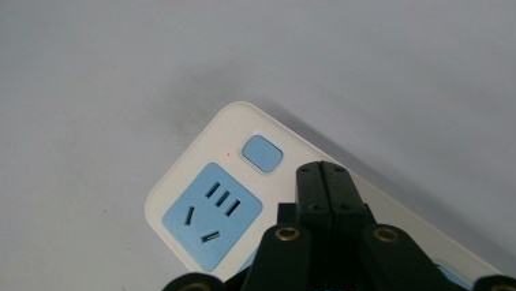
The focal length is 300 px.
Could you tell me the width of the button in cm?

1.0cm

